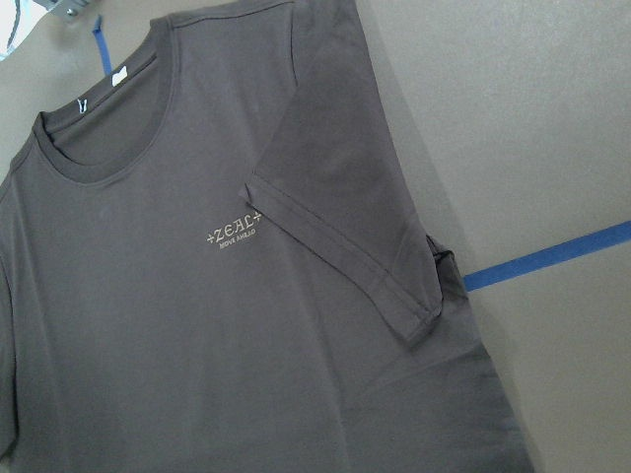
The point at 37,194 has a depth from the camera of 0.47 metres.
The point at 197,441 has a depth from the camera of 0.36 metres.
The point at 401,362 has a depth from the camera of 0.29 metres.
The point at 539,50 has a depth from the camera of 0.27 metres.
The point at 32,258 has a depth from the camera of 0.46 metres.
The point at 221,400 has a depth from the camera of 0.35 metres.
